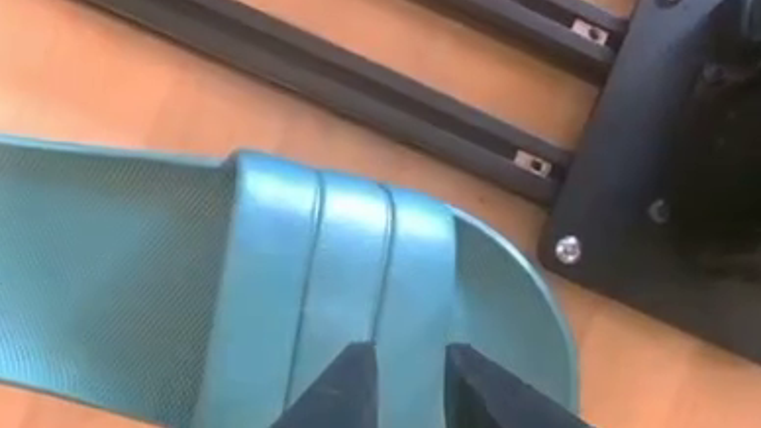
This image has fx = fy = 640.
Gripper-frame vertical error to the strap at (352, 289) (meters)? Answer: Down: 0.022 m.
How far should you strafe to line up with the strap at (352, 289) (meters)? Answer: Left: 0.012 m.
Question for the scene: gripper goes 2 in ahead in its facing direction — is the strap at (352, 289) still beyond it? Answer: Yep.
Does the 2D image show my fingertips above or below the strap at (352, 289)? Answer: Below.
